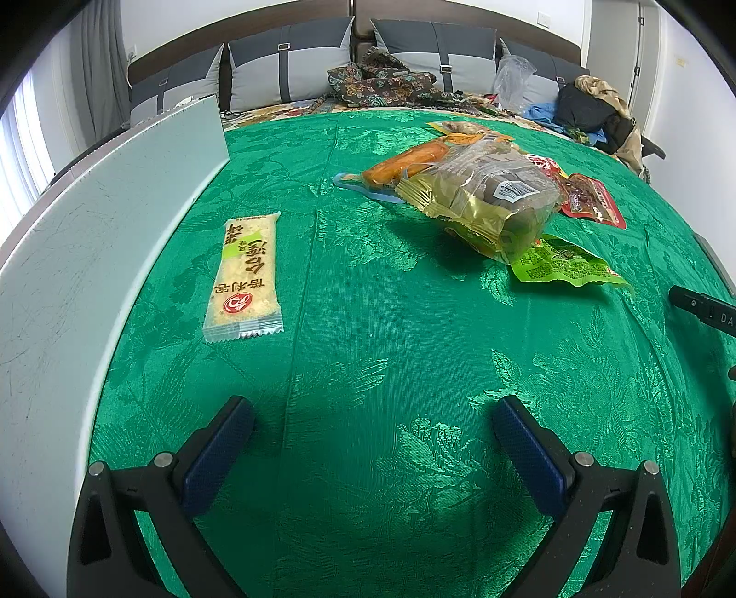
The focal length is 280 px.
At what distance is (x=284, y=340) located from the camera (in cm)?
13.6

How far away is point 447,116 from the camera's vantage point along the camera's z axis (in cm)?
42.7

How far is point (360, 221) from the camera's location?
19.5cm

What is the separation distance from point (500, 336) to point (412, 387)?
0.180 feet

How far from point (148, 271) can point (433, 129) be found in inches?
16.20

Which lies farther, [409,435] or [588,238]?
[588,238]

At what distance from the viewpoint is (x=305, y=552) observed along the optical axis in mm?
77

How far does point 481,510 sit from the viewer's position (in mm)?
86

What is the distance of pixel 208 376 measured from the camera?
123 millimetres

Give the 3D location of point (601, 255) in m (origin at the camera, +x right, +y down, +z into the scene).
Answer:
(0.197, -0.052, 0.181)

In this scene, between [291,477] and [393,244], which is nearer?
[291,477]

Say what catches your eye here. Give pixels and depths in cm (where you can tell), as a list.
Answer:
- green packet (560, 264): 14.3 cm
- gold bag (483, 202): 12.7 cm
- green patterned cloth (368, 322): 14.2 cm
- orange pack (405, 163)
- plastic bag (514, 83)
- tall white panel (92, 229)

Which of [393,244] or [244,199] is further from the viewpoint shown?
[244,199]

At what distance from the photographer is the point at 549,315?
0.467ft

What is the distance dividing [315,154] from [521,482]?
0.347m

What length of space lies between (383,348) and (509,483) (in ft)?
0.276

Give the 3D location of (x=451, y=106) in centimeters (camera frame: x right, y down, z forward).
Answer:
(27.8, -72.7, 75.8)

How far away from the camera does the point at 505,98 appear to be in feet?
2.825
